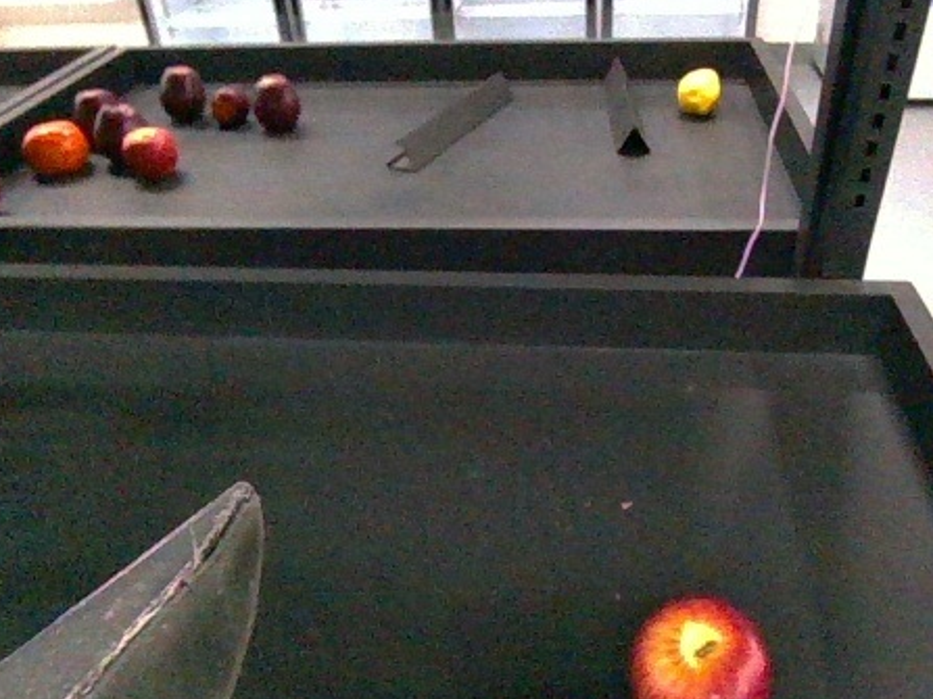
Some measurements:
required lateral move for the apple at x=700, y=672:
Right
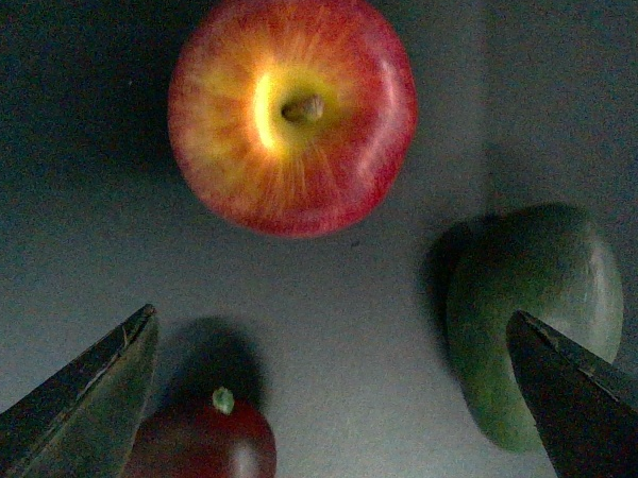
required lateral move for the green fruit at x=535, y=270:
Right
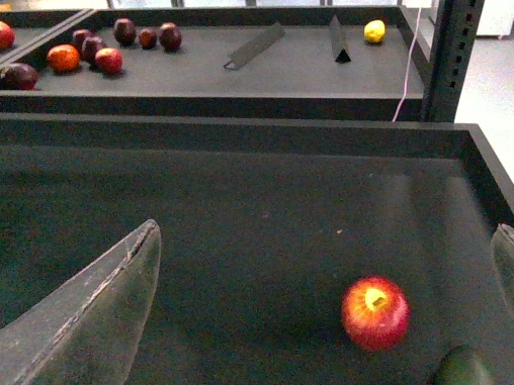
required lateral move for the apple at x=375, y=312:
Right
